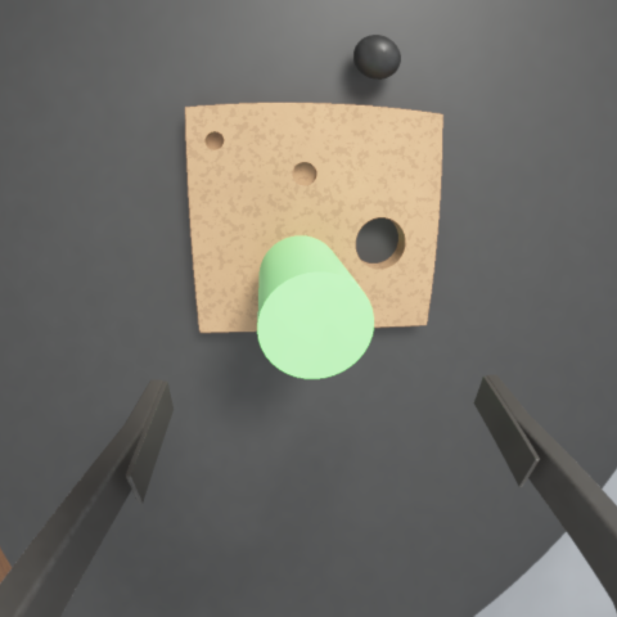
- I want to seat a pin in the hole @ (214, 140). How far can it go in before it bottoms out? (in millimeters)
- 7 millimetres
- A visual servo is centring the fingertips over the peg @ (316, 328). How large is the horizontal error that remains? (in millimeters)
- 13 millimetres
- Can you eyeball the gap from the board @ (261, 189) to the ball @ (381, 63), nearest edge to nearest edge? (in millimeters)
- 15 millimetres
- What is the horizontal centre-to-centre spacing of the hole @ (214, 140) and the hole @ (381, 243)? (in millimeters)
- 104 millimetres
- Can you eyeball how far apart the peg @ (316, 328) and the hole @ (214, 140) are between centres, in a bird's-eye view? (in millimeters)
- 85 millimetres
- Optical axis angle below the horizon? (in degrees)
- 67 deg
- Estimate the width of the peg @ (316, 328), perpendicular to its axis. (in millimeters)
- 44 millimetres
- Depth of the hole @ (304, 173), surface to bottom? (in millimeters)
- 5 millimetres
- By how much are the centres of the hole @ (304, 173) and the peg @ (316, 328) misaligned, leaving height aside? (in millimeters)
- 55 millimetres
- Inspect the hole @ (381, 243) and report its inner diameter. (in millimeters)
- 30 millimetres
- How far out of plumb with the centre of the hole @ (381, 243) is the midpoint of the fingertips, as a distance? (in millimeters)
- 53 millimetres
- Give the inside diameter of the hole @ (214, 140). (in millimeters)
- 10 millimetres
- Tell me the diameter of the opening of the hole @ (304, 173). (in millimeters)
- 13 millimetres
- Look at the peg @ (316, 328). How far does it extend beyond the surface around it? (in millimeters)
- 69 millimetres
